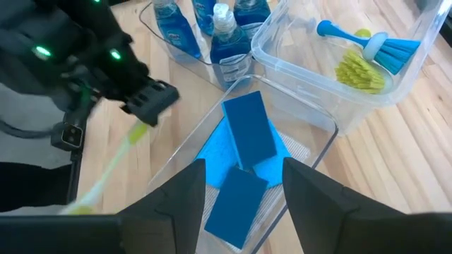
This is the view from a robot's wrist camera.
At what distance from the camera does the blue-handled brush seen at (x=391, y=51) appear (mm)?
243mm.
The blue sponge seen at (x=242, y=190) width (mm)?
62mm.
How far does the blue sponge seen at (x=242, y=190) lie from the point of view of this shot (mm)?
346mm.
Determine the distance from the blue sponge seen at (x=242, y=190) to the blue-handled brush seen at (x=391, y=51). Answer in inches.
10in.
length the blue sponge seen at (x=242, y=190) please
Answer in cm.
10cm.
